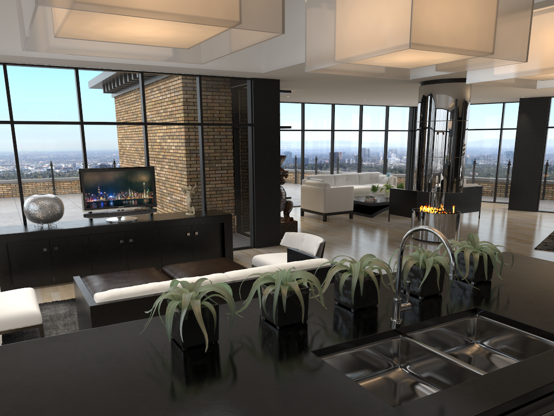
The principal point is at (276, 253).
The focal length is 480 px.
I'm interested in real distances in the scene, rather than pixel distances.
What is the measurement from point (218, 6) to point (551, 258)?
7603mm

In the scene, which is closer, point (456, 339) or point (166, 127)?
point (456, 339)

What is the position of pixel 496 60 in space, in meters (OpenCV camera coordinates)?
(0.78, -0.69, 1.71)

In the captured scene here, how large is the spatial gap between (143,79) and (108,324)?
15.2 ft

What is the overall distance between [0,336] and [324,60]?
423 centimetres

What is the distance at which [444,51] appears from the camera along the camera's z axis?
55.9 inches

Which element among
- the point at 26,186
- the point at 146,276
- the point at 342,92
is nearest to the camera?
the point at 146,276

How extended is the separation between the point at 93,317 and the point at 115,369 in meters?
1.72

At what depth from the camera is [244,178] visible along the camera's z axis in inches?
309

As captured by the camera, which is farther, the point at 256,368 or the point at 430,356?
the point at 430,356

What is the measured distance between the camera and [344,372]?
5.85 ft

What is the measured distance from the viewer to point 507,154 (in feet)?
43.3

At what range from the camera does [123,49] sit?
148 centimetres

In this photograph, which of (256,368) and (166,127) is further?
(166,127)

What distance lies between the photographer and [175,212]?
7.17 metres

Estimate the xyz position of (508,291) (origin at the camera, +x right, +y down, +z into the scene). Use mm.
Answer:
(1128, 182, 2329)

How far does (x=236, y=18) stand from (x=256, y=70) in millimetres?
6173

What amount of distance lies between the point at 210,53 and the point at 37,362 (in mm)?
1174

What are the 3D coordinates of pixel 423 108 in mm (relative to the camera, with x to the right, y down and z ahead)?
(2498, -2476, 8123)

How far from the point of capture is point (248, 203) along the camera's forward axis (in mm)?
7964

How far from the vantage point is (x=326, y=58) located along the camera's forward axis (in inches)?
66.5

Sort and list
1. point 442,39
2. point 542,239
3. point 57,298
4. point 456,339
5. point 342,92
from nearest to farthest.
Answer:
point 442,39
point 456,339
point 57,298
point 542,239
point 342,92

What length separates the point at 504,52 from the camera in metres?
1.55
